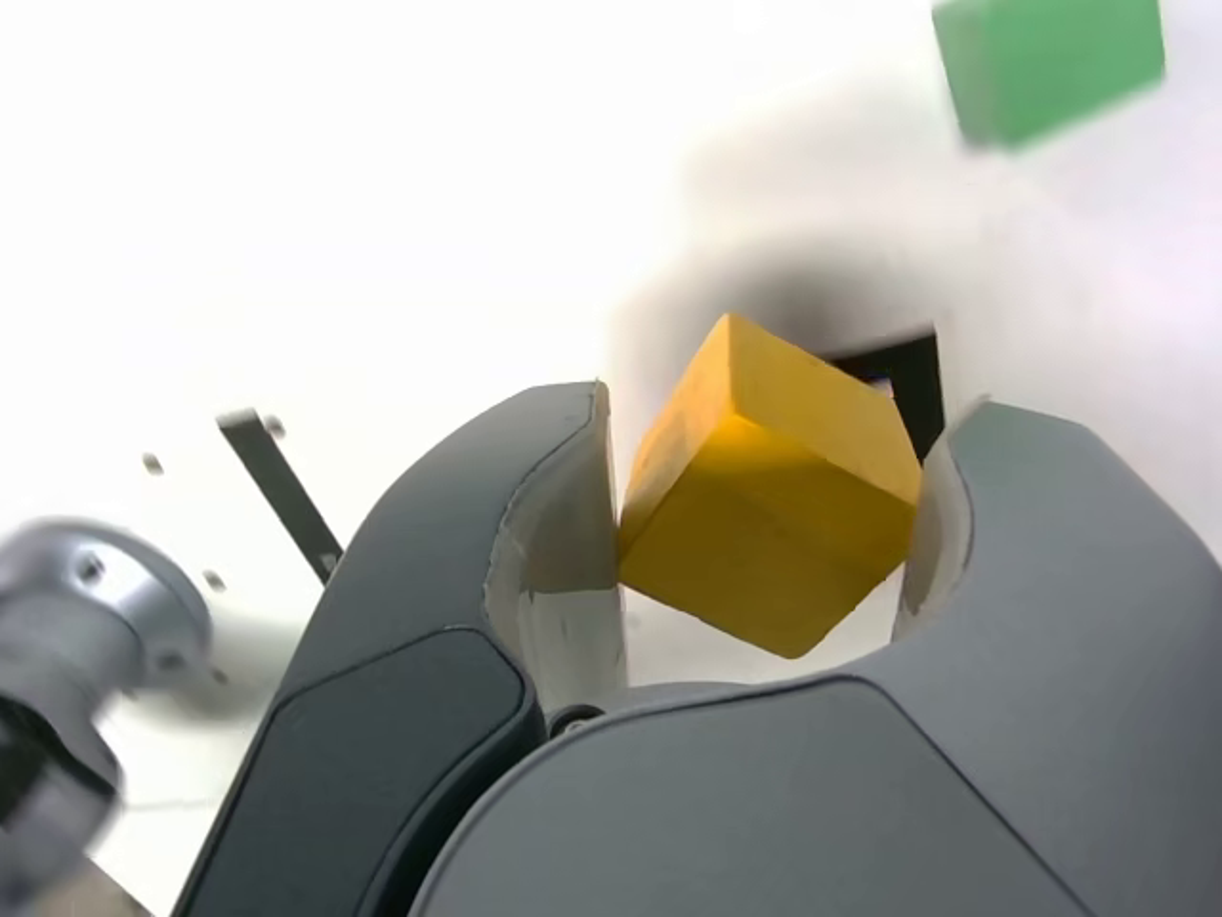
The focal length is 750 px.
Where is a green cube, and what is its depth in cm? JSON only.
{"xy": [1047, 60], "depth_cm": 19.3}
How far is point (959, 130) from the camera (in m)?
0.239
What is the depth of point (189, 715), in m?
0.414
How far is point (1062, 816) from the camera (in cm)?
5.1
